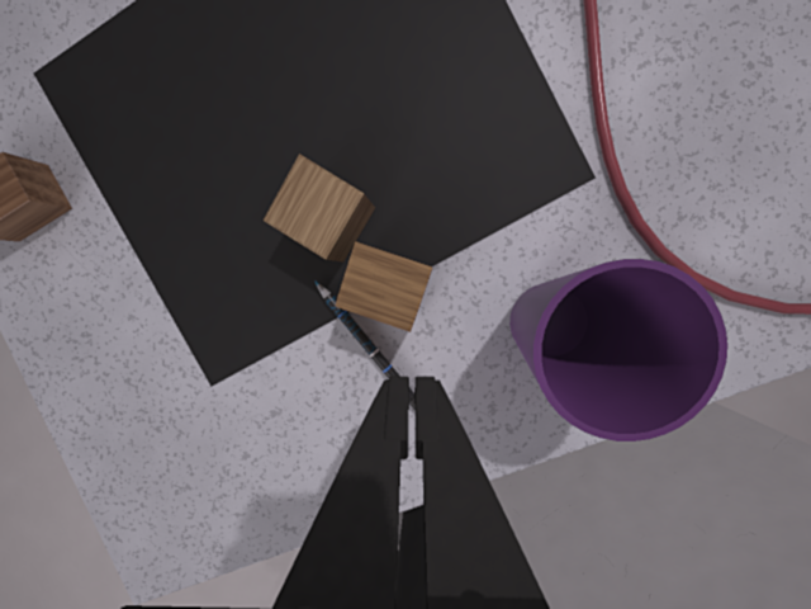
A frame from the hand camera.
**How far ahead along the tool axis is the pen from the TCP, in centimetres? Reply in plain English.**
Still 7.7 centimetres.

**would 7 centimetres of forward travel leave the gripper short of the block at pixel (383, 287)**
no

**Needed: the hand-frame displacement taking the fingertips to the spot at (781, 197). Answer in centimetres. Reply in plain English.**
21.3 centimetres to the right, 4.8 centimetres up and 10.8 centimetres forward from the fingertips.

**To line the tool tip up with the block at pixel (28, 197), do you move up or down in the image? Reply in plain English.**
It has to go up to point at the block at pixel (28, 197).

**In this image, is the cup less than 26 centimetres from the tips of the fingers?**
yes

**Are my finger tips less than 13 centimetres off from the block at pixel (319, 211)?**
yes

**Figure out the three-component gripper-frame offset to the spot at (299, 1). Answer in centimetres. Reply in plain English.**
The move is 7.0 centimetres to the left, 14.9 centimetres up and 17.3 centimetres forward.

